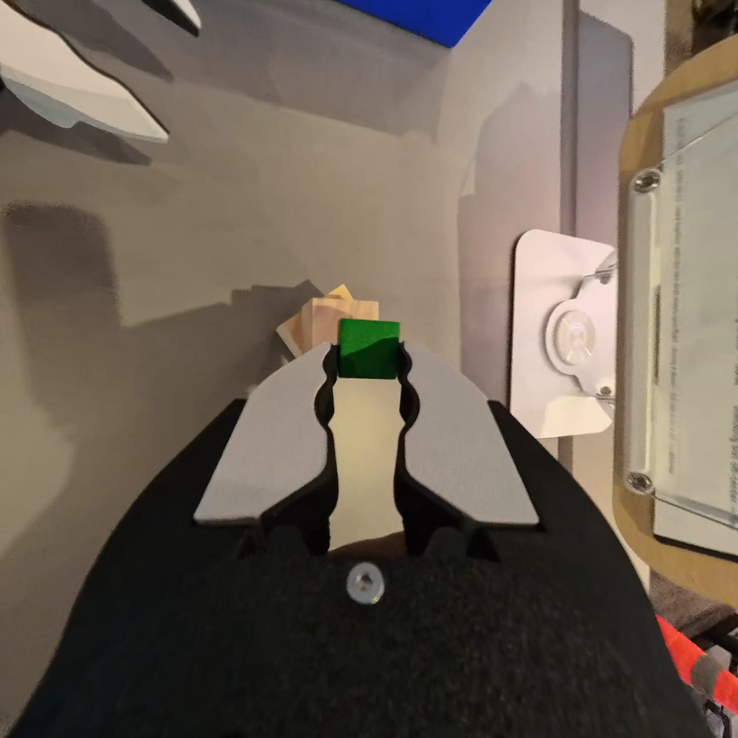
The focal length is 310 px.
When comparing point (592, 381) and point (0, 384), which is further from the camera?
point (592, 381)

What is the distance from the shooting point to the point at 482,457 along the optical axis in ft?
0.247

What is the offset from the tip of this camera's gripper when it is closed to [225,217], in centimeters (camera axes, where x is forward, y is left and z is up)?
(8.7, 10.6, 10.3)

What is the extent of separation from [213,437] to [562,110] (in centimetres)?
47.6

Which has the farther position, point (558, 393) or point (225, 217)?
point (558, 393)

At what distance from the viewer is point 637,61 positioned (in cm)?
38.2

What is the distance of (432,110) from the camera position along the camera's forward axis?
28.7 cm

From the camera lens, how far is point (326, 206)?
0.842ft

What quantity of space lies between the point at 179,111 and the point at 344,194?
125 mm

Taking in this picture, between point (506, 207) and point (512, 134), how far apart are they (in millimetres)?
75

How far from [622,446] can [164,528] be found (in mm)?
268

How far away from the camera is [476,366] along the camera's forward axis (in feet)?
1.040

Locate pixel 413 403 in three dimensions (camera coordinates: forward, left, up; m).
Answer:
(0.094, -0.014, -0.011)

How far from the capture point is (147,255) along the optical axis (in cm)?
21.4

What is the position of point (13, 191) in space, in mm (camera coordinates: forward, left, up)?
(189, 217, 108)

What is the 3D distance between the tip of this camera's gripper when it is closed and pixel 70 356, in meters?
0.202

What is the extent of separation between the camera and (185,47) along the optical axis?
0.217m

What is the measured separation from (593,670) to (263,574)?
1.89 inches

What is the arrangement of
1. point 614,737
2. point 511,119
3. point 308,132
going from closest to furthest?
point 614,737, point 308,132, point 511,119

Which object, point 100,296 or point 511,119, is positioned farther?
point 511,119

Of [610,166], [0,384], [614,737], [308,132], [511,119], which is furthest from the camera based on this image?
[610,166]

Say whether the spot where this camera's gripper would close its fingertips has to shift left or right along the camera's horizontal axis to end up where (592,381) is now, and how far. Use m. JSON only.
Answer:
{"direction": "right", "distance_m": 0.265}

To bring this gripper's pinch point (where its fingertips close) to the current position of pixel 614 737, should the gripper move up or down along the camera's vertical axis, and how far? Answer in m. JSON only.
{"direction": "down", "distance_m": 0.053}

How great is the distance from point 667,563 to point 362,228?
0.336 metres

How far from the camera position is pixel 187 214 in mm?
222

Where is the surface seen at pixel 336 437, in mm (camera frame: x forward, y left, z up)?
(268, 28, -59)

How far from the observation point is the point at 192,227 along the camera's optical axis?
8.79 inches
